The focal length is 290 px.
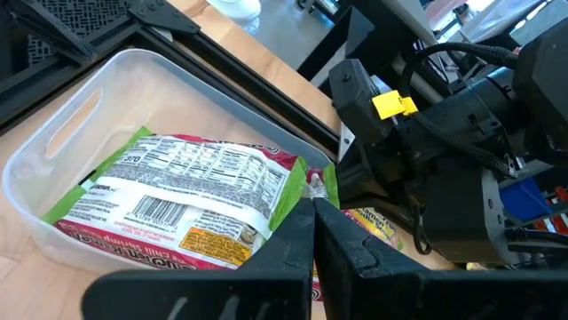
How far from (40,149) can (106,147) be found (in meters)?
0.04

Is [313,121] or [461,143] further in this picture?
[313,121]

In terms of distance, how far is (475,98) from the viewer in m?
0.18

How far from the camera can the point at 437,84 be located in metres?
0.75

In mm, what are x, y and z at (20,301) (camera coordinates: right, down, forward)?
(-152, 79, 164)

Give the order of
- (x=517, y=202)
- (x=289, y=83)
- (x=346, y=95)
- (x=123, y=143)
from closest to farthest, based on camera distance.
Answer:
(x=346, y=95) < (x=123, y=143) < (x=289, y=83) < (x=517, y=202)

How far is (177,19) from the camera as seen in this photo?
338 mm

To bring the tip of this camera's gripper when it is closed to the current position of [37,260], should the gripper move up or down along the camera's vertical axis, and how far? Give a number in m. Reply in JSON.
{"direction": "down", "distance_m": 0.041}

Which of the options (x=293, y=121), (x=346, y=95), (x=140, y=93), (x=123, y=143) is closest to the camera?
(x=346, y=95)

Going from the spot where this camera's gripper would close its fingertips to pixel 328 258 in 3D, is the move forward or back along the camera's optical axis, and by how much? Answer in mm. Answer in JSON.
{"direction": "back", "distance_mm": 32}

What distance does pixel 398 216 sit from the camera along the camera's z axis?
414 millimetres

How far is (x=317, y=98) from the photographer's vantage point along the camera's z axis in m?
0.49

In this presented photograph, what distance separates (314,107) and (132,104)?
10.94 inches

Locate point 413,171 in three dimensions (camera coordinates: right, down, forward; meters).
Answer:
(0.090, 0.006, 0.203)

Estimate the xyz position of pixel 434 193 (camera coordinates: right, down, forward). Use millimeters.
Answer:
(96, 19, 185)

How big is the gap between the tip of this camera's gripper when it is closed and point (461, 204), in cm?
11.1

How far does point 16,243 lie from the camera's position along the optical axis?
0.573ft

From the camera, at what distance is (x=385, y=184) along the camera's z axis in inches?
8.71

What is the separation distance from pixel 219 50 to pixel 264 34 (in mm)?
2069

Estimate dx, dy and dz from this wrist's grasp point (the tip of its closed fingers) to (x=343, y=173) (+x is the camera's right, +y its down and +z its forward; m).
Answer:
(0.037, -0.010, 0.128)

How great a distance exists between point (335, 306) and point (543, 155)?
0.17m

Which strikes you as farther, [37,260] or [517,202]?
[517,202]

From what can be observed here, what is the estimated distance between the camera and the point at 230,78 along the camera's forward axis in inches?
14.46

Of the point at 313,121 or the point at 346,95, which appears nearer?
the point at 346,95

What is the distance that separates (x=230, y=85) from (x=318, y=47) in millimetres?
952

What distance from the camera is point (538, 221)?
226.7cm

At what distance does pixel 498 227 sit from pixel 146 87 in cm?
31.3
